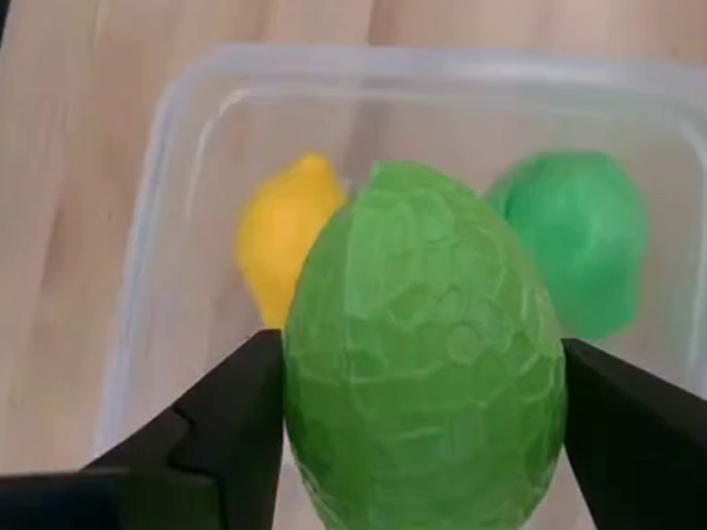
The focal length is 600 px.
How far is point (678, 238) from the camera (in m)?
0.203
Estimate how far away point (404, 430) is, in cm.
8.4
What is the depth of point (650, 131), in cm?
21.0
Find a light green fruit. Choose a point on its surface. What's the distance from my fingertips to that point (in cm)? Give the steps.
Where the fingertips would meet: at (421, 364), depth ~ 10.9 cm
Light green fruit: at (423, 365), depth ~ 8.4 cm
Ahead = object depth - fingertip depth = 8.4 - 10.9 = -2.5 cm
Right of the fingertips ~ -0.2 cm
Down from the fingertips ~ -0.4 cm
Straight-line distance = sqrt(ahead**2 + right**2 + down**2) = sqrt((-2.5)**2 + (-0.2)**2 + (-0.4)**2) = 2.5 cm
